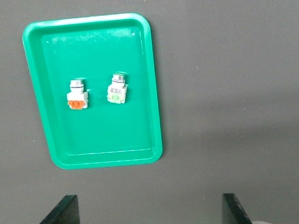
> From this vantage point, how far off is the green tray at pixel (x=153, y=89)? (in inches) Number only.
20.8
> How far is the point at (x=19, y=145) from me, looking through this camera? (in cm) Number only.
61.9
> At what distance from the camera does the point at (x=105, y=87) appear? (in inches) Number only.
22.3
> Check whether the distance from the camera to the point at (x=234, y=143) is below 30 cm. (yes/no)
No.
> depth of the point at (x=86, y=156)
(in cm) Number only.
61.0
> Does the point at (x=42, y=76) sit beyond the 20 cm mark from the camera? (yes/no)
Yes.
